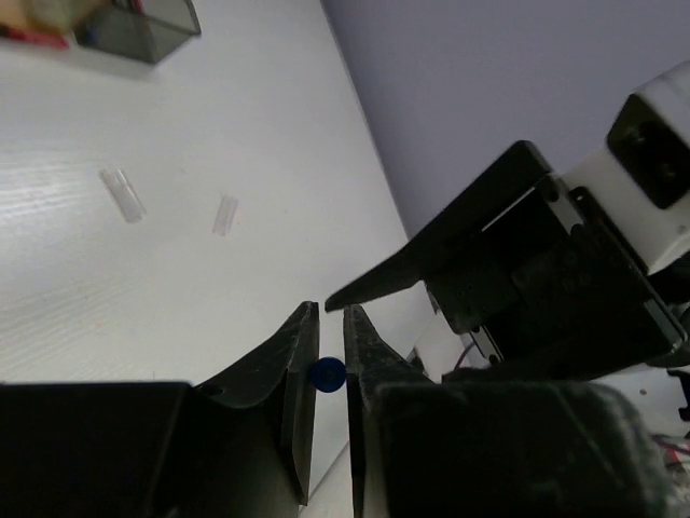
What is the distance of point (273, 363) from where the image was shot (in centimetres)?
9.0

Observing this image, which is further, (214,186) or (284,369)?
(214,186)

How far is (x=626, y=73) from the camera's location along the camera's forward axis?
605mm

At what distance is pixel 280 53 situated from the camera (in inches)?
22.91

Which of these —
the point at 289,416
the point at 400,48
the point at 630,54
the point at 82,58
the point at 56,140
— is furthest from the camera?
the point at 400,48

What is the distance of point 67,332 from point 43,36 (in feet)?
0.73

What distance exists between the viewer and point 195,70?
1.445ft

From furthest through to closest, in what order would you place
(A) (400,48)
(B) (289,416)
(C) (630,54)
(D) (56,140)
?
(A) (400,48) → (C) (630,54) → (D) (56,140) → (B) (289,416)

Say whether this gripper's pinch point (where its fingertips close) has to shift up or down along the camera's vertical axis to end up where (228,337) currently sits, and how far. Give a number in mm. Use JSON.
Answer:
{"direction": "down", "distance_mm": 51}

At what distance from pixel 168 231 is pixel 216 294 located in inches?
2.78

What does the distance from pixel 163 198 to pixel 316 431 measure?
28.8 cm

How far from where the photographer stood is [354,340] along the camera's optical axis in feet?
0.34

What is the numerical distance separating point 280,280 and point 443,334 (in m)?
0.43

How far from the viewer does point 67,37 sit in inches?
13.17

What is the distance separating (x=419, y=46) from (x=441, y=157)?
0.19m

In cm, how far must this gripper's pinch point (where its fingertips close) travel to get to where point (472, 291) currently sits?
10.3

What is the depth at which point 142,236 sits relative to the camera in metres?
0.35

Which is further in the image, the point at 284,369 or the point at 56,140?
the point at 56,140

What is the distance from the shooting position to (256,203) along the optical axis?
0.47 meters

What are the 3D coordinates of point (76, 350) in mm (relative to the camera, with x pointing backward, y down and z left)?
(-287, 58, 187)

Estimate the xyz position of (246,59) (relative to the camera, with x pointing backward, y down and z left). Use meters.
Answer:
(-0.515, -0.252, 0.125)

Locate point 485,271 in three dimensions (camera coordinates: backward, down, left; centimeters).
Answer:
(-21.7, 0.3, -7.1)

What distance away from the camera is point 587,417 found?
0.03 meters

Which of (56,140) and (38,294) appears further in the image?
(56,140)

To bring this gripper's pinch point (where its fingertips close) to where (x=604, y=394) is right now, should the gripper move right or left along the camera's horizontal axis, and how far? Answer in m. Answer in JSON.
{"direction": "right", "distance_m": 0.027}

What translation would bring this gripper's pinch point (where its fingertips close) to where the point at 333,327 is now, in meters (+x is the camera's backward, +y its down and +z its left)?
(-0.382, 0.062, 0.012)

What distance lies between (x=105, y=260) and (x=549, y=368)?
12.09 inches
